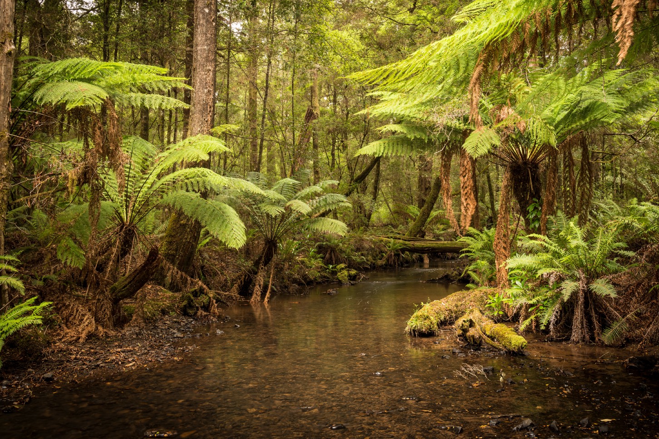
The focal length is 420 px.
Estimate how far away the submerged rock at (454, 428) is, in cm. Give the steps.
Opposite edges: (436, 426), (462, 427)
True size ≈ 17.8 cm
Apparent size = √((462 - 436)² + (427 - 426)²) = 26 px
Depth = focal length · true size / apparent size = 420 · 17.8 / 26 = 287.5 cm
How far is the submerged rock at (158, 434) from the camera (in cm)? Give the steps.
Opposite edges: (143, 433), (177, 434)
True size ≈ 22.2 cm
Apparent size = √((177 - 143)² + (434 - 433)²) = 34 px
Depth = focal length · true size / apparent size = 420 · 22.2 / 34 = 274.2 cm
